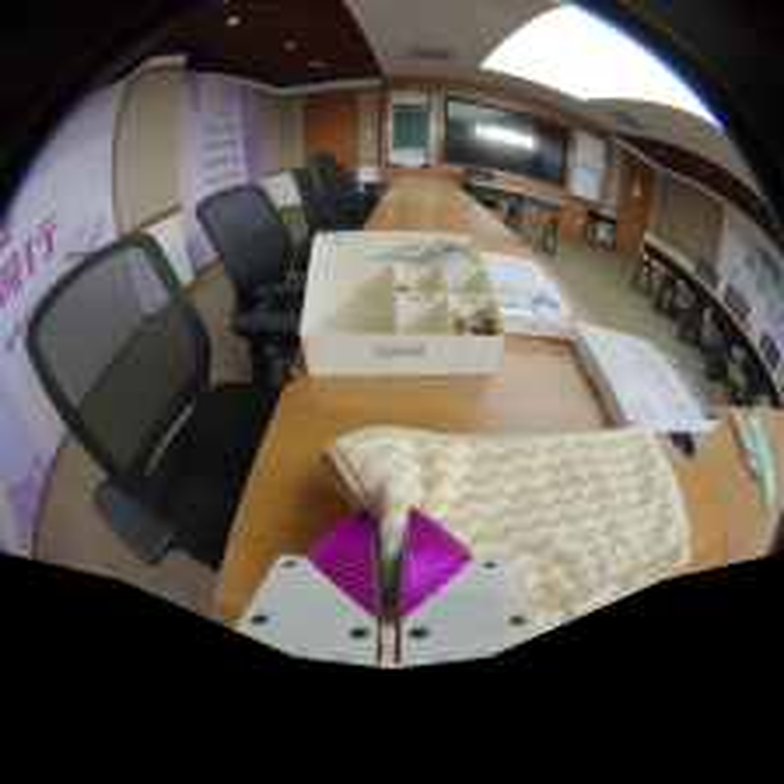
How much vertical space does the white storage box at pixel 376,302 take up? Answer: 109 millimetres
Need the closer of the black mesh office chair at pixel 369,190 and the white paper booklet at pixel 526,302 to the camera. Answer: The white paper booklet
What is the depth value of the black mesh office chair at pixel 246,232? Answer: 912 millimetres
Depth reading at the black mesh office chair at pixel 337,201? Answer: 1946 millimetres
